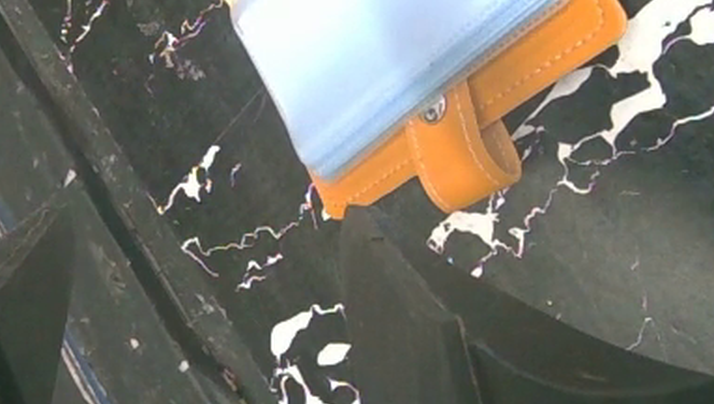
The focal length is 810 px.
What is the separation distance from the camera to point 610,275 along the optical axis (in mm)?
221

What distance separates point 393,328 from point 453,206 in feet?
0.340

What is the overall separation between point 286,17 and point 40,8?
14.9 cm

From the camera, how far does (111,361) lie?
0.356 meters

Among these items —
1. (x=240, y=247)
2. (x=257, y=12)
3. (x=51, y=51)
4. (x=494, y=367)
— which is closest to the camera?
(x=494, y=367)

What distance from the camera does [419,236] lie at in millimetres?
249

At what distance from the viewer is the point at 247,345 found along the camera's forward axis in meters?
0.302

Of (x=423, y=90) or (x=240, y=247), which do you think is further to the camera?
(x=240, y=247)

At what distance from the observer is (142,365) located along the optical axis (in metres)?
0.344

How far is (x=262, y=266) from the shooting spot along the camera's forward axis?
0.288m

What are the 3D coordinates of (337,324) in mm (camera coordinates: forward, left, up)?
(275, 8, -40)

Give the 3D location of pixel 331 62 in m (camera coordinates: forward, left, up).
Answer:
(0.226, 0.007, 0.039)

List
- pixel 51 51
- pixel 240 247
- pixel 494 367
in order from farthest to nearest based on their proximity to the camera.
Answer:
pixel 51 51, pixel 240 247, pixel 494 367

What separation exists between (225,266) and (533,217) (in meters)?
0.120

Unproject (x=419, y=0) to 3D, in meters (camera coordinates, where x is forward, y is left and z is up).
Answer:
(0.206, -0.015, 0.051)

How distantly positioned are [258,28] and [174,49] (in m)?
0.056

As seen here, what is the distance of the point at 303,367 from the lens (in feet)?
0.946

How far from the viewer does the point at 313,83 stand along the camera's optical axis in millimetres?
232

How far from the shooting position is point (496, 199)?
0.233 m

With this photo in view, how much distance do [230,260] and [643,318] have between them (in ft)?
0.457

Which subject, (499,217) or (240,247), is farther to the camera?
(240,247)
